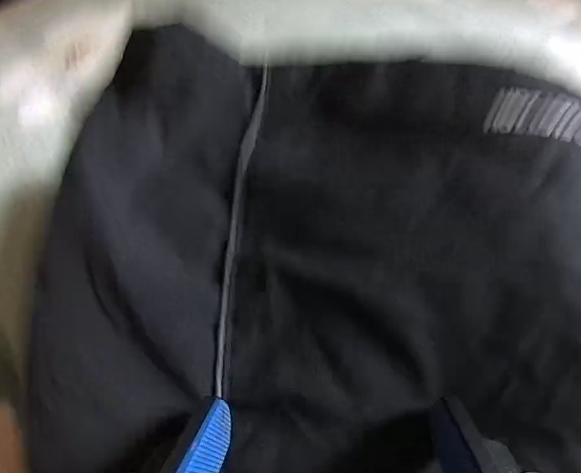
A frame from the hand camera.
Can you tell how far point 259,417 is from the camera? About 12.9 centimeters from the camera.
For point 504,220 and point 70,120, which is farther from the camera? Point 70,120 is further.
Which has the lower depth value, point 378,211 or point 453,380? That would be point 453,380.
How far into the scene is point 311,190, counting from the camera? It's roughly 16.5 centimeters from the lens.
